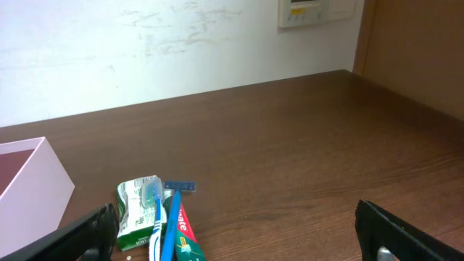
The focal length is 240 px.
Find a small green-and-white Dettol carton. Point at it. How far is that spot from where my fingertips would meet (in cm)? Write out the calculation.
Where the fingertips would meet: pixel (229, 216), depth ≈ 9.5 cm
Small green-and-white Dettol carton: pixel (138, 216), depth ≈ 26.7 cm
Ahead = object depth − fingertip depth = 26.7 − 9.5 = 17.2 cm
Right of the fingertips ≈ -10.4 cm
Down from the fingertips ≈ 6.4 cm
Straight-line distance = √(ahead² + right² + down²) = √(17.2² + (-10.4)² + 6.4²) = 21.1 cm
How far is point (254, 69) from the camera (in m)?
0.637
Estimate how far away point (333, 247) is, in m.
0.252
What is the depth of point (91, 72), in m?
0.529
